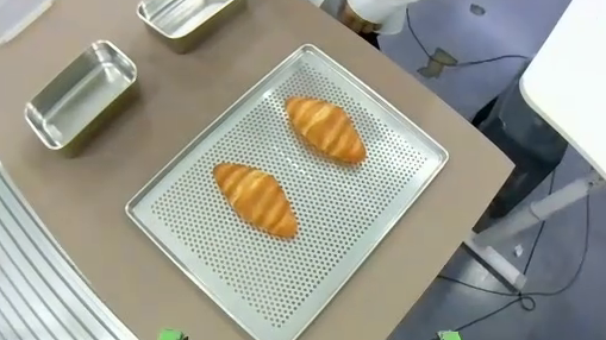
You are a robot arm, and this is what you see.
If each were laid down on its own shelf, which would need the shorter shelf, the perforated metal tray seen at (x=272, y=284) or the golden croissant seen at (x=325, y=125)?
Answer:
the golden croissant
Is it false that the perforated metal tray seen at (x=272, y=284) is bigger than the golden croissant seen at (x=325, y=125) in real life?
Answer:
no
